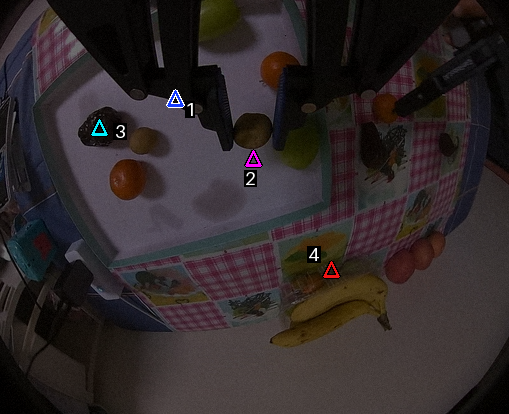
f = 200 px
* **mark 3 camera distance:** 4.8 inches.
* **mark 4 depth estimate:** 11.5 inches.
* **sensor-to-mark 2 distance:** 7.6 inches.
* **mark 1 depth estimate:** 2.7 inches.
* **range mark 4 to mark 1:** 12.5 inches.
